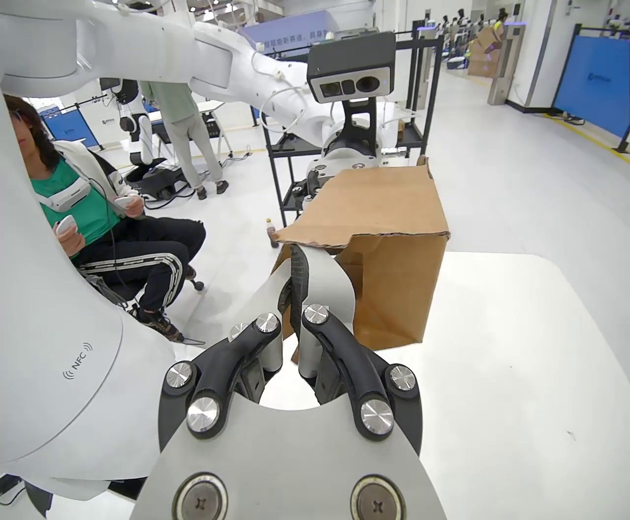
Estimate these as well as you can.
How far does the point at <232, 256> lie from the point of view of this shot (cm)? 180.6
